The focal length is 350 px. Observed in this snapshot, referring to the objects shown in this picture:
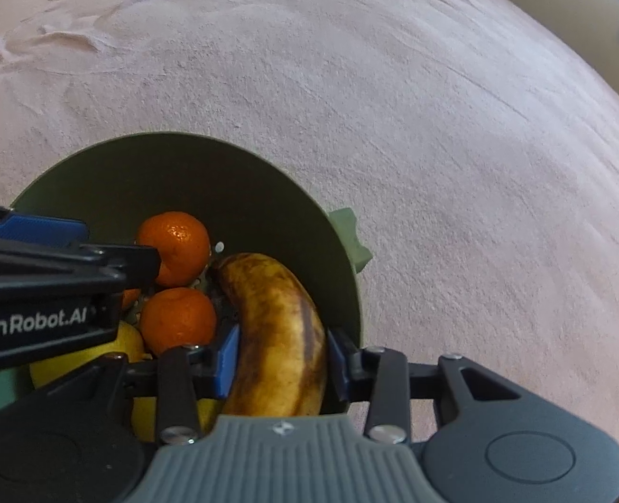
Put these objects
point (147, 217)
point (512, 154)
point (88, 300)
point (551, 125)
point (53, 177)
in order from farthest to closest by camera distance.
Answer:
point (551, 125) > point (512, 154) > point (147, 217) > point (53, 177) > point (88, 300)

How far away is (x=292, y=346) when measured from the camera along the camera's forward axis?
11.9 cm

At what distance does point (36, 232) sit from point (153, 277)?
0.060 m

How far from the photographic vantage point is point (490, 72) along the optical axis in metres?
0.478

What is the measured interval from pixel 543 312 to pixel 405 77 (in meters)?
0.309

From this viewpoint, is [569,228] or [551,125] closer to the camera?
[569,228]

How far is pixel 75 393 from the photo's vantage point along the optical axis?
6.5 centimetres

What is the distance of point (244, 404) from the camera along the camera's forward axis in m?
0.110

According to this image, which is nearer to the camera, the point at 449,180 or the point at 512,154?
the point at 449,180

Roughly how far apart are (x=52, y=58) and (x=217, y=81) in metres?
0.214

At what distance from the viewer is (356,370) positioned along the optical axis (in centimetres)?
10.0

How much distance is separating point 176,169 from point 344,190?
140 millimetres

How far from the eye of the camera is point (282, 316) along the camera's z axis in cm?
12.5

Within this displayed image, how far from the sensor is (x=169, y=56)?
31.6 cm

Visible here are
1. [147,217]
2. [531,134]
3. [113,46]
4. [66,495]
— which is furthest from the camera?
[531,134]

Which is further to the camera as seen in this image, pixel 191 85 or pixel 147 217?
pixel 191 85

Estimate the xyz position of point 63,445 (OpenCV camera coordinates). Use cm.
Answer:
(-4.2, 3.4, 4.4)

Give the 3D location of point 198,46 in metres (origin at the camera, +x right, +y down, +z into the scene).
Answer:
(-0.118, -0.227, 0.333)

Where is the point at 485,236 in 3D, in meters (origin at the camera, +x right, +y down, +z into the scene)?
(0.161, -0.014, 0.297)

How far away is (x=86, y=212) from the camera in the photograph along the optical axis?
0.175 metres

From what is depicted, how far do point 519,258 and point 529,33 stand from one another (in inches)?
34.26

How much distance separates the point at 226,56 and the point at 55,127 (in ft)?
0.625

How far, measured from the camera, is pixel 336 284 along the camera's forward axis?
0.167 metres
